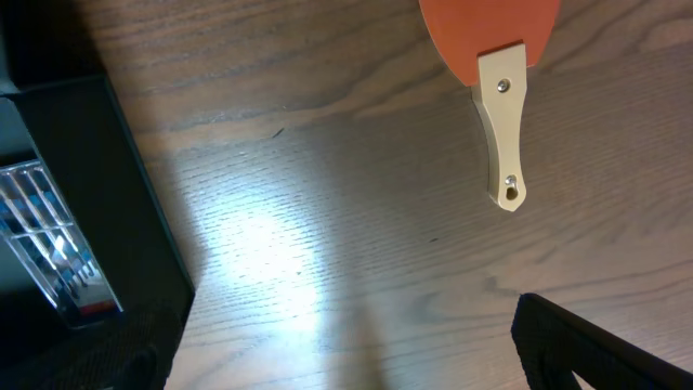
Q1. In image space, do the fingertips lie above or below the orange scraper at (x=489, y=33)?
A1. below

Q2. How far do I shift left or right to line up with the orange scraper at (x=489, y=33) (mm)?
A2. 95 millimetres right

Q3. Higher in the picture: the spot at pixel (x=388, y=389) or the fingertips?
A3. the fingertips

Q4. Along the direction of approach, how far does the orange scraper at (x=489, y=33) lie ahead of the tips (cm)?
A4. ~18.2 centimetres

